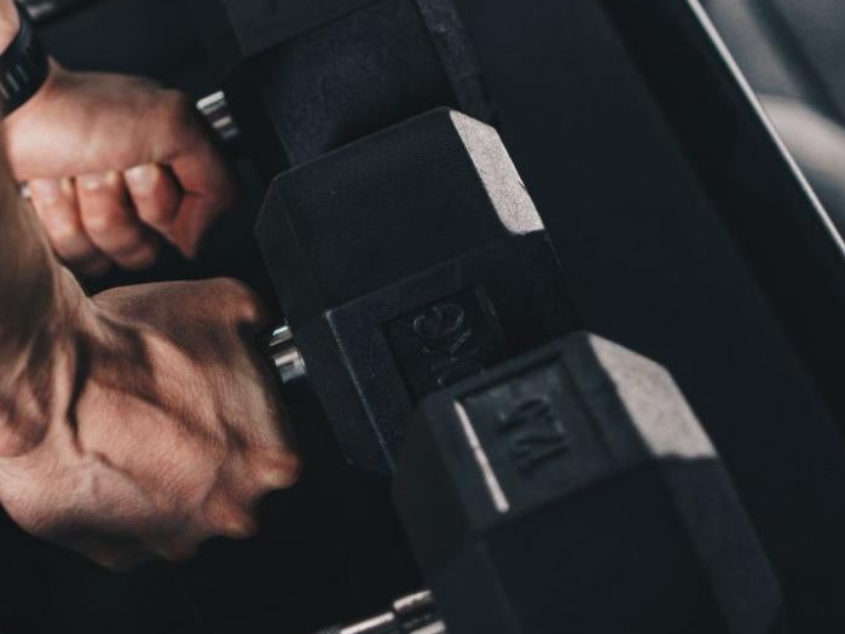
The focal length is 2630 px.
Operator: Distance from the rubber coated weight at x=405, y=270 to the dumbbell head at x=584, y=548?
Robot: ~152 millimeters
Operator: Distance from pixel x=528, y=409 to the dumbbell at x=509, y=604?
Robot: ~75 millimeters
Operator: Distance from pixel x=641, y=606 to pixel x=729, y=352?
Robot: ~220 millimeters
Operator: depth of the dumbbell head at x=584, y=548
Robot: ~942 millimeters
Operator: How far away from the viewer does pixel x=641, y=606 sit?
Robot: ~940 millimeters
